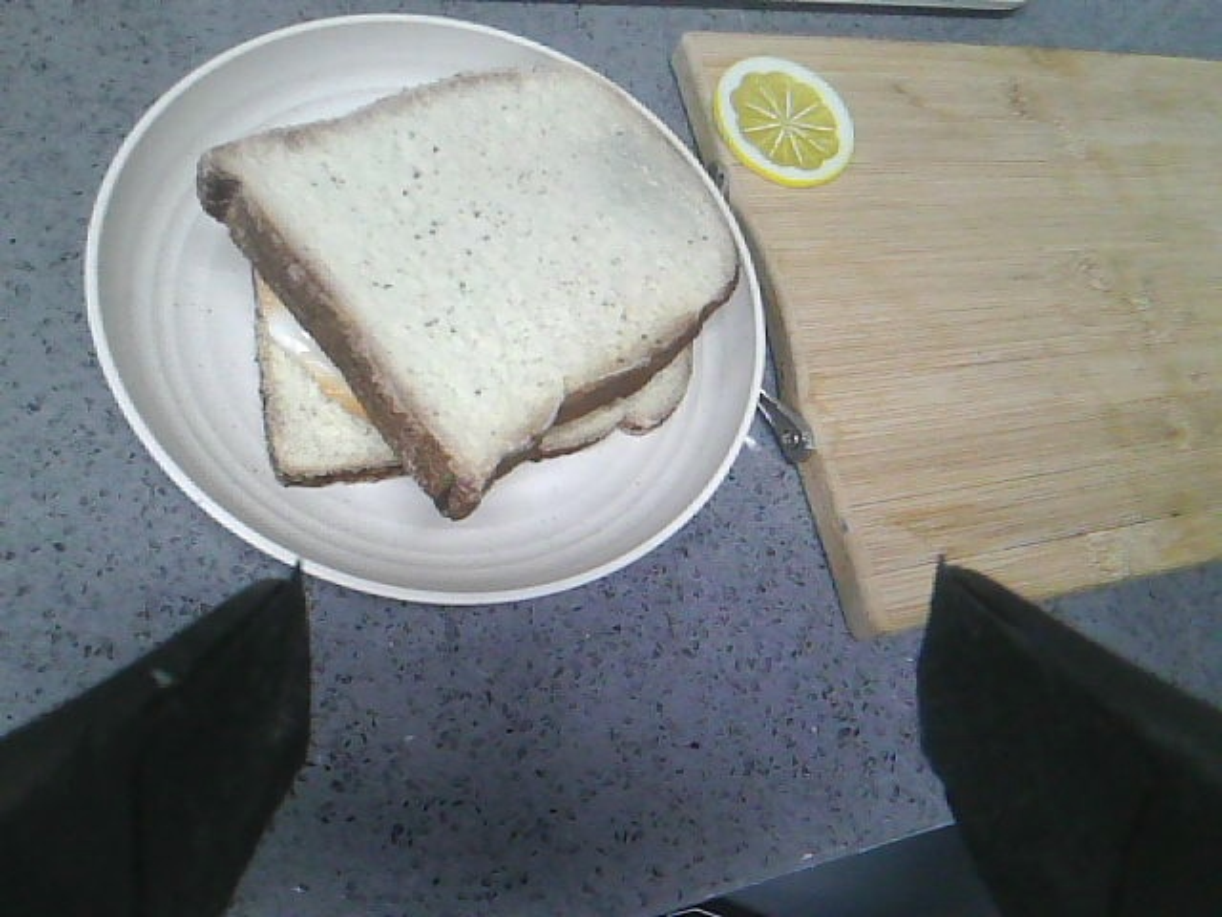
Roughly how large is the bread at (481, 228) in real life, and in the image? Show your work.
Physical size ≈ 10.6 cm
Endpoints: (382, 99), (612, 399)
Size in pixels = sqrt((612 - 382)^2 + (399 - 99)^2) = 378 px
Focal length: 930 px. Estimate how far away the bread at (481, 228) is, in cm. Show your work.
Depth = focal length * physical size / size in pixels = 930 * 10.6 / 378 = 26.1 cm
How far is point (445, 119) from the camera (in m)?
0.271
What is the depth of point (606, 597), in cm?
28.2
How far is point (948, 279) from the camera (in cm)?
35.8
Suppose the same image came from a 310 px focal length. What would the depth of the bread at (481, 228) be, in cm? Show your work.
Depth = focal length * physical size / size in pixels = 310 * 10.6 / 378 = 8.7 cm
